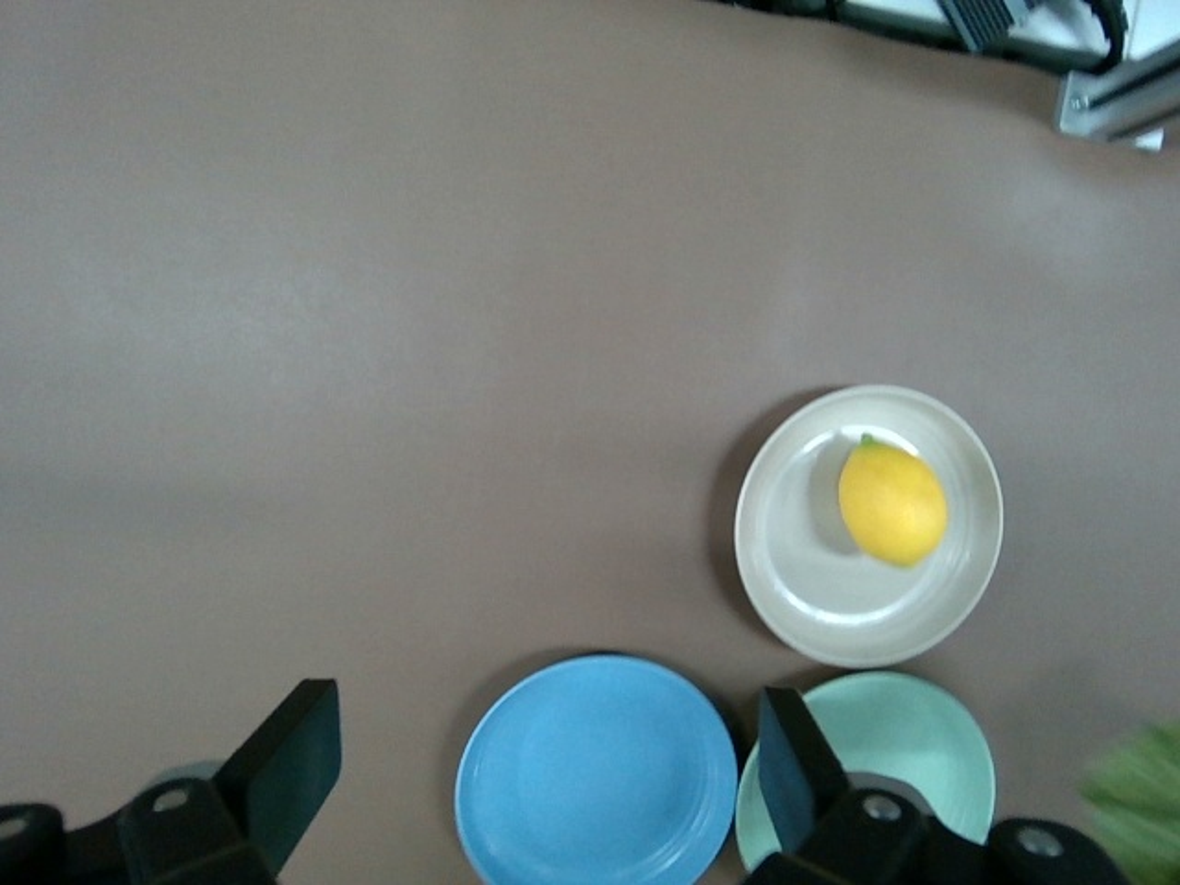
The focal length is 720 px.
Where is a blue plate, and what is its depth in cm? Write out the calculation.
Pixel: (600, 769)
Edges: (460, 769), (736, 769)
Size in the image = 736 − 460 = 276 px
Real size ≈ 19.5 cm
Distance = focal length × real size ÷ size in the image = 720 × 19.5 ÷ 276 = 50.9 cm
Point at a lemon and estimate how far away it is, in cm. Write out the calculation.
Pixel: (891, 493)
Edges: (839, 478), (945, 531)
Size in the image = √((945 − 839)² + (531 − 478)²) = 119 px
Real size ≈ 7.4 cm
Distance = focal length × real size ÷ size in the image = 720 × 7.4 ÷ 119 = 44.8 cm
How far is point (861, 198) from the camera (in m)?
0.502
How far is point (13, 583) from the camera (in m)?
0.465
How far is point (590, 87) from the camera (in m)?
0.477
